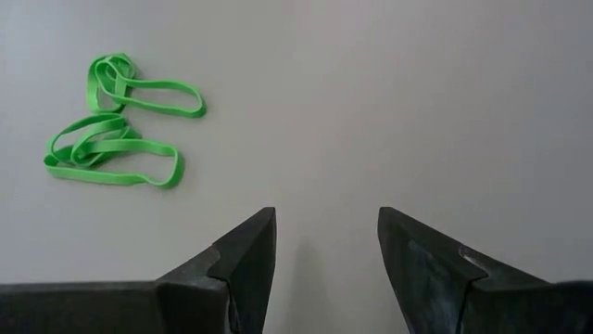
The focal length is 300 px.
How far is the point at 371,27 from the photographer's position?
0.678 ft

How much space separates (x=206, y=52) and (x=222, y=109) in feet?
0.173

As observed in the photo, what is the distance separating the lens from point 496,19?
0.206 m

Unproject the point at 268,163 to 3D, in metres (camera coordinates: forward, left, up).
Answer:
(0.158, 0.016, 0.003)

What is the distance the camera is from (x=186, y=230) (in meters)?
0.142

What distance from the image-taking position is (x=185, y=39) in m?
0.208

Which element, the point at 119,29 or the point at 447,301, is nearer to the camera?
the point at 447,301

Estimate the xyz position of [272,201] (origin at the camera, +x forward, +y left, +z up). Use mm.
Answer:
(148, 13, -15)

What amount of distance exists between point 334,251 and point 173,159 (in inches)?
3.83

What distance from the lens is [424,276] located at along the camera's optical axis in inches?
2.89

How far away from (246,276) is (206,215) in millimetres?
83

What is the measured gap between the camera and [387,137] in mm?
163

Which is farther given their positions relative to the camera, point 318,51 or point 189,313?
point 318,51

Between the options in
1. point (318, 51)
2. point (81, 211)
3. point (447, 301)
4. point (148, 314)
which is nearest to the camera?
point (148, 314)

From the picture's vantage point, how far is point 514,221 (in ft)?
0.455

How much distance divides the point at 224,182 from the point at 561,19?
0.819ft

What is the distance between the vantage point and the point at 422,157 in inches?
6.16

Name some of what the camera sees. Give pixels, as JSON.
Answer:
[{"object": "green bands", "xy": [116, 125]}]
